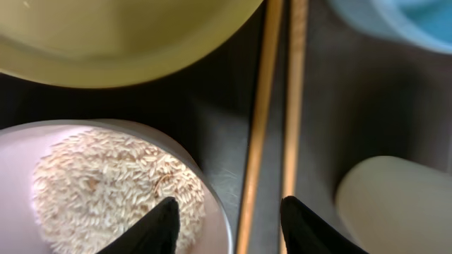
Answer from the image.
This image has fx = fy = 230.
### Suppose the cup located at [395, 205] stays put and the chopsticks located at [263, 102] gets nudged away from it. Seen from the camera, does the chopsticks located at [263, 102] slide right or left?
left

### Measuring the gap starting at the cup located at [395, 205] and ending at the gripper, which direction would the ruler point, from the camera's view, left or right?
left

